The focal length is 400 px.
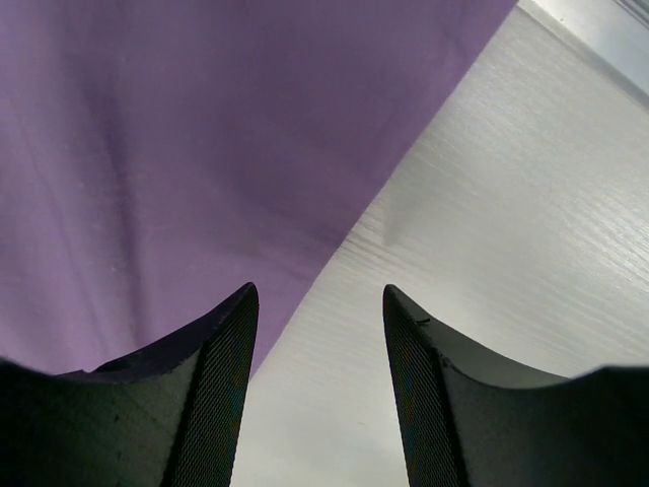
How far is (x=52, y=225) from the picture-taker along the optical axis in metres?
0.169

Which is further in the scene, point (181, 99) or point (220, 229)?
point (220, 229)

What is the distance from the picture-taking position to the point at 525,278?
0.163 meters

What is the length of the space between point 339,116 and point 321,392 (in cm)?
16.0

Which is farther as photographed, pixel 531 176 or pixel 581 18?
pixel 531 176

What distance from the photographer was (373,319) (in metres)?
0.187

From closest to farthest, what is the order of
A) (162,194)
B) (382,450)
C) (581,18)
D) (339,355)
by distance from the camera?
1. (581,18)
2. (162,194)
3. (339,355)
4. (382,450)

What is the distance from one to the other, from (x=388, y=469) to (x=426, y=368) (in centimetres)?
23.0

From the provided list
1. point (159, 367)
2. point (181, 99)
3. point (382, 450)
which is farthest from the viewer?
point (382, 450)

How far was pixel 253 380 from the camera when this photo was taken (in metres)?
0.227

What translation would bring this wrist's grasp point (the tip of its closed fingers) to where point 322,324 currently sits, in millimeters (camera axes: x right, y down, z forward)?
(1, 21, 43)

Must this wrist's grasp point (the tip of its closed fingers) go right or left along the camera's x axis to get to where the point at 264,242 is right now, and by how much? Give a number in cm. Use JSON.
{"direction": "left", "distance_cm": 2.3}

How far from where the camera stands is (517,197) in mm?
142

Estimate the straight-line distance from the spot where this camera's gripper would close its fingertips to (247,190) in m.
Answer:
0.047

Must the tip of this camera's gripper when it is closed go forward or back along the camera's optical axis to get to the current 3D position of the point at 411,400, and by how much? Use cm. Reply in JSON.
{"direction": "back", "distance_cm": 4.9}

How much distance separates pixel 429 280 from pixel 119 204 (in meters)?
0.132

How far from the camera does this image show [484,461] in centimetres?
6.1

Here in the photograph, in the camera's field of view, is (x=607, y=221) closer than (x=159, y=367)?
No

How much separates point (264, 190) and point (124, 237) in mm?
68

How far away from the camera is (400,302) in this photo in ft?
0.404

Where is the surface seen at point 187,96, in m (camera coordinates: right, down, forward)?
(-0.047, -0.049, 0.132)

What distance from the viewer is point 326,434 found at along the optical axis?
25.4 cm

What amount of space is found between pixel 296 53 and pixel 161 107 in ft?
0.166

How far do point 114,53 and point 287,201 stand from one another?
0.074 m

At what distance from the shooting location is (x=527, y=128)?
0.127m

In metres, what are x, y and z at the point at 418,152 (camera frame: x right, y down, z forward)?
(0.032, -0.031, 0.136)

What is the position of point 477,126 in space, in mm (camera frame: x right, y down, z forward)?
(49, -38, 129)
